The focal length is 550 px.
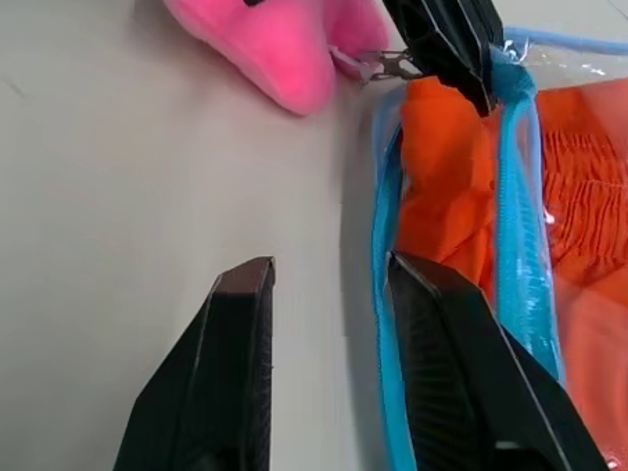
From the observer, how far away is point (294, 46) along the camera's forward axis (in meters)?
0.195

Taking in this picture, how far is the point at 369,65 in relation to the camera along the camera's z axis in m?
0.220

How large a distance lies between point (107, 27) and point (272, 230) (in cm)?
10.9

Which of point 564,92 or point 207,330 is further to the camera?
point 564,92

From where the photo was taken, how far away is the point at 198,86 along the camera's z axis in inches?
8.16

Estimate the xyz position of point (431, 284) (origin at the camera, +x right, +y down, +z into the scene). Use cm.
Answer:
(1.7, 0.7, 7.9)

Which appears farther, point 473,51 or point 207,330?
point 473,51

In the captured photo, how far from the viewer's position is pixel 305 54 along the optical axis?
19.9 cm

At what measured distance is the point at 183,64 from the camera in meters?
0.211

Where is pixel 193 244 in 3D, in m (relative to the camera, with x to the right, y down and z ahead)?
(-0.038, 0.003, 0.172)

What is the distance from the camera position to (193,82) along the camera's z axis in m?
0.208

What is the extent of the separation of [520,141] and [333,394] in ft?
0.300

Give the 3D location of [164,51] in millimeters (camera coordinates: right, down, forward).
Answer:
(-58, -72, 212)

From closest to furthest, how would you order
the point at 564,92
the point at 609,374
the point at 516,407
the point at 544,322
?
the point at 516,407
the point at 544,322
the point at 609,374
the point at 564,92

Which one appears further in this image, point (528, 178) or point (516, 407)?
point (528, 178)

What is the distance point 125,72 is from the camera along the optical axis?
20.2 centimetres

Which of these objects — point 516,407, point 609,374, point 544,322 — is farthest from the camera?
point 609,374

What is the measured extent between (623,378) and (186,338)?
0.153 m

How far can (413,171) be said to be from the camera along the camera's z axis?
17.6cm

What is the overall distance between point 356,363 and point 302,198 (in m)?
0.061

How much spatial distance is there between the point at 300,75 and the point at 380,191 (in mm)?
53

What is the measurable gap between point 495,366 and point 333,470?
0.304ft

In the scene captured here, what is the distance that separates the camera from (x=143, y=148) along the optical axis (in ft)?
0.614
